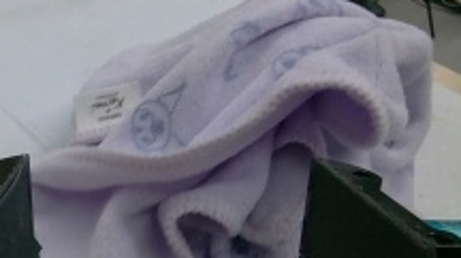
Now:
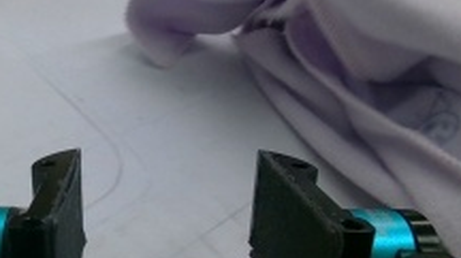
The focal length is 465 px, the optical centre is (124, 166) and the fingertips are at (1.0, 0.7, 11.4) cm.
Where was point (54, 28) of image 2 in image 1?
[13, 62]
